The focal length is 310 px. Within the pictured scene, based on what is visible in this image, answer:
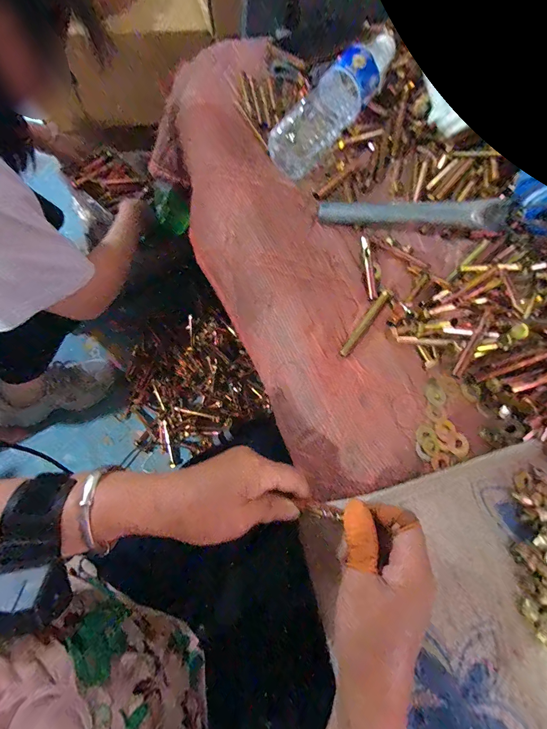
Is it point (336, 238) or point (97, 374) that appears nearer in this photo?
point (336, 238)

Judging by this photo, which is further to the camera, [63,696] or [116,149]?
[116,149]

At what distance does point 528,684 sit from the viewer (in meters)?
0.252

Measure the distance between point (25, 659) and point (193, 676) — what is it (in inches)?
7.27

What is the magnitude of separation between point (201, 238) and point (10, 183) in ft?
0.717

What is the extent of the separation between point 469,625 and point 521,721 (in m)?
0.070

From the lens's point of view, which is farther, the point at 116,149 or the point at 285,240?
the point at 116,149

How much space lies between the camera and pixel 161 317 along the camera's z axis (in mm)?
805

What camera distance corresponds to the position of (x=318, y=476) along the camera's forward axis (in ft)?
1.018

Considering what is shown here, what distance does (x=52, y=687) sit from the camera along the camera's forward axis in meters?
0.184

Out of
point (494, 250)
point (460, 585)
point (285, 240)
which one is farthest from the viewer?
point (494, 250)

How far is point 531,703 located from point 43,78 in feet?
2.627

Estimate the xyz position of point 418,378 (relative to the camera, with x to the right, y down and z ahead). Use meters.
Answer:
(0.163, 0.016, 0.342)

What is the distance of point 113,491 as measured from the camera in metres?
0.217

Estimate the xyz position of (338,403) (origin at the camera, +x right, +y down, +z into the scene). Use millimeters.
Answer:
(68, 41, 321)

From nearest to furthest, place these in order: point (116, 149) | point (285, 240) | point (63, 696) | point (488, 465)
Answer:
1. point (63, 696)
2. point (488, 465)
3. point (285, 240)
4. point (116, 149)

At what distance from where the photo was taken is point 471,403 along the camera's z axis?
1.149 ft

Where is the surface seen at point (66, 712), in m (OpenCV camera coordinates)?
(-0.122, 0.206, 0.181)

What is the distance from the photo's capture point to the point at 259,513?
236mm

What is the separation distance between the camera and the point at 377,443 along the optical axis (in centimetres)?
30.8

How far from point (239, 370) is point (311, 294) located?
0.458 meters

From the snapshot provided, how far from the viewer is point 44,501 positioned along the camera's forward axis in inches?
8.34
